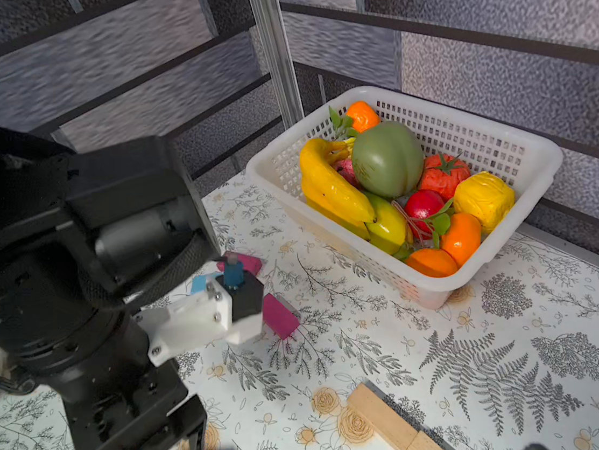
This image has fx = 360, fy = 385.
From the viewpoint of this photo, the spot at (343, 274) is 50.1 centimeters away.
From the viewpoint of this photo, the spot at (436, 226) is 43.2 centimeters away.
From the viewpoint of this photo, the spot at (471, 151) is 51.4 centimeters away.
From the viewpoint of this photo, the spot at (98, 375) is 22.7 centimeters away.
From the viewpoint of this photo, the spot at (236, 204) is 66.7 centimeters away.
